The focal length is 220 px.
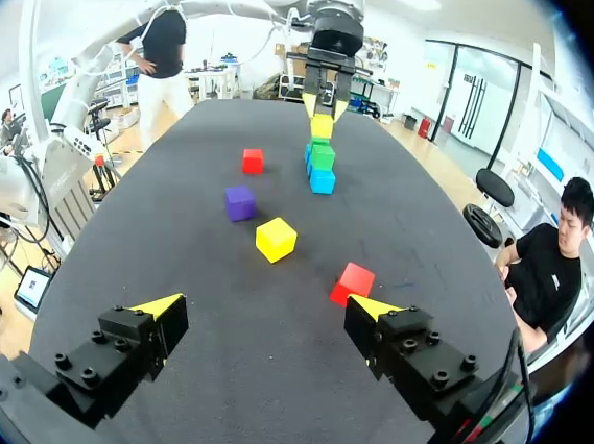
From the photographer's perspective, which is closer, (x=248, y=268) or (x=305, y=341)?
(x=305, y=341)

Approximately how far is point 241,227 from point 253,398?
0.188 meters

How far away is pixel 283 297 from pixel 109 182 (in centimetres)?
186.5

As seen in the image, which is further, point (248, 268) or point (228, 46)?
point (228, 46)

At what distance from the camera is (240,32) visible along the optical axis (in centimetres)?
279.8

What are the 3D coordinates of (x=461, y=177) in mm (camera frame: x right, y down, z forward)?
(2573, -667, 2660)

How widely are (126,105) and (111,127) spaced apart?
162.2cm

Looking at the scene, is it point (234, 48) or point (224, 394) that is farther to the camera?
point (234, 48)

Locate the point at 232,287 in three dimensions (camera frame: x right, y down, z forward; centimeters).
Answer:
(-6.1, 6.3, 20.0)

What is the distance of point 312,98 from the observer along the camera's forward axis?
29.3 centimetres

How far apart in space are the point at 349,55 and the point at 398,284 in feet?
1.053

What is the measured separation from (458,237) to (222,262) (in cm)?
38.5

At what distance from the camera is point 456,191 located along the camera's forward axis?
225.8 centimetres

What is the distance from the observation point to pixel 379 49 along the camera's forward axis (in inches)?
126.30

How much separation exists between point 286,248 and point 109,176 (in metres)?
1.698

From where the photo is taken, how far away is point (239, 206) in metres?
0.251

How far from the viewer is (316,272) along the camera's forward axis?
0.230 meters

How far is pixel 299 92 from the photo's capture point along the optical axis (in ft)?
10.283

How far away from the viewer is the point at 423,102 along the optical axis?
12.481 ft

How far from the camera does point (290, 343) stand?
170 mm

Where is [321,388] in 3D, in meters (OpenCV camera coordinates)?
(0.024, 0.136, 0.142)

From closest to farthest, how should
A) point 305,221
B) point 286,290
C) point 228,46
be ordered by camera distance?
point 286,290, point 305,221, point 228,46

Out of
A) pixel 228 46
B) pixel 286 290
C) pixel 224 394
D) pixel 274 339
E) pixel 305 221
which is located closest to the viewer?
pixel 224 394
